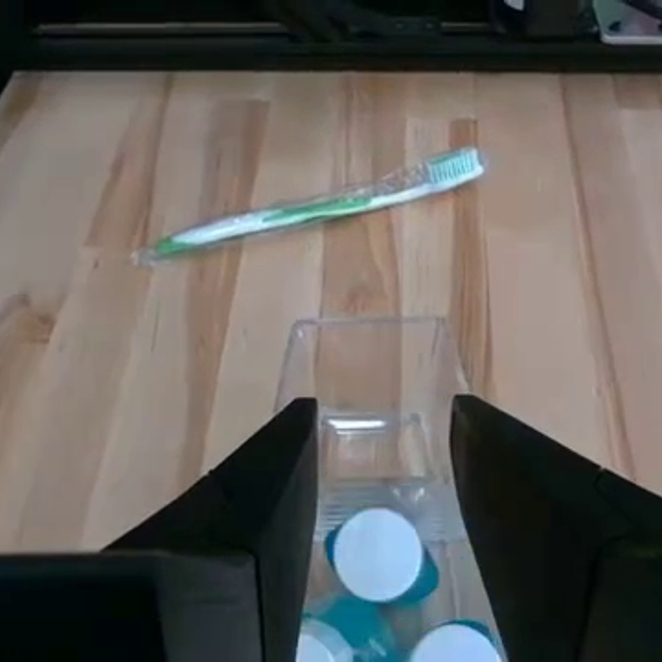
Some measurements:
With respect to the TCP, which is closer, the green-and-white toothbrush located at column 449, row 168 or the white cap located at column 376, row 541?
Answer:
The white cap
